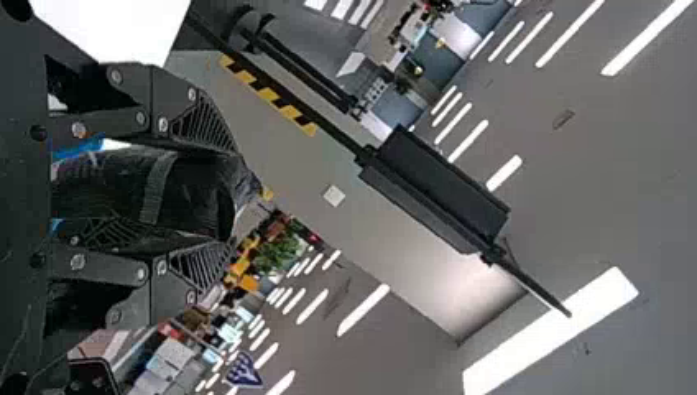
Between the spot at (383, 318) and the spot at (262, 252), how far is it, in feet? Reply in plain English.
~17.9 feet
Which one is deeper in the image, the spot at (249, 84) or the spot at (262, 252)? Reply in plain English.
The spot at (262, 252) is further.
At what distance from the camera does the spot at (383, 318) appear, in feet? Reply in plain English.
The camera is 13.6 feet from the spot at (383, 318).
